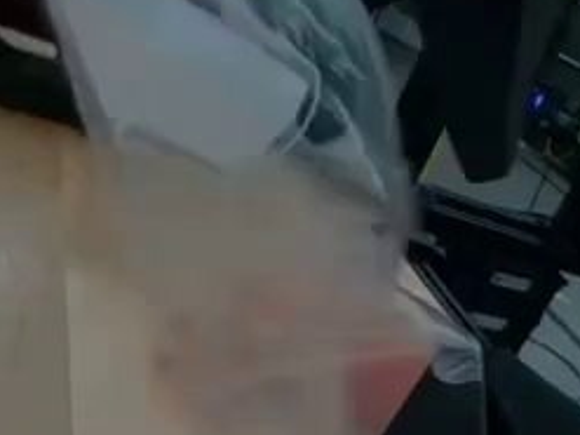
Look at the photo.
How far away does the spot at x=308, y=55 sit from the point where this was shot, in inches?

Approximately 5.9 inches

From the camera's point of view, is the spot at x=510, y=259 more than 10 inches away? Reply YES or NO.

YES

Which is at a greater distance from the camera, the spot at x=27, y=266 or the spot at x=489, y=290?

The spot at x=489, y=290

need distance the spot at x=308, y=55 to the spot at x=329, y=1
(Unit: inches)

Approximately 0.4 inches

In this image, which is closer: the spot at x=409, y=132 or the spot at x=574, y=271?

The spot at x=409, y=132

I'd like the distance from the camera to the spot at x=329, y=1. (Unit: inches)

Approximately 5.9 inches

